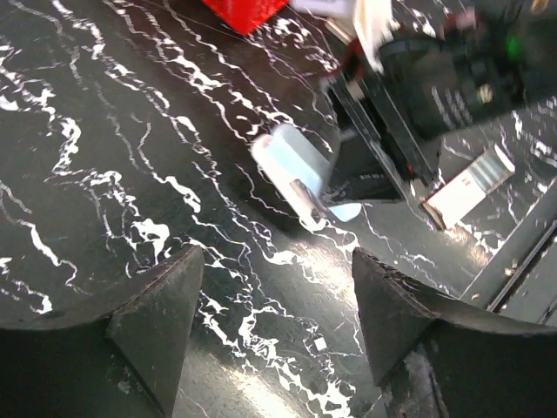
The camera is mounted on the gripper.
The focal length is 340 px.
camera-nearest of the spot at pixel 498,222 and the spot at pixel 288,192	spot at pixel 288,192
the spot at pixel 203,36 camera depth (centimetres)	41.7
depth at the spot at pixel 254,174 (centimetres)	38.7
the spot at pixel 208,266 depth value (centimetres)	36.0
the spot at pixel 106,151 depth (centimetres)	37.3
